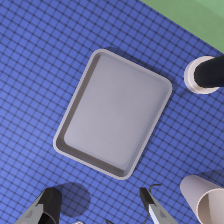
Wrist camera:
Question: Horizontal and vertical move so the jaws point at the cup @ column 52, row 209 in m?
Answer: Left 0.091 m and down 0.151 m

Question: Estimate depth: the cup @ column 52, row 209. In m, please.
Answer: 0.343 m

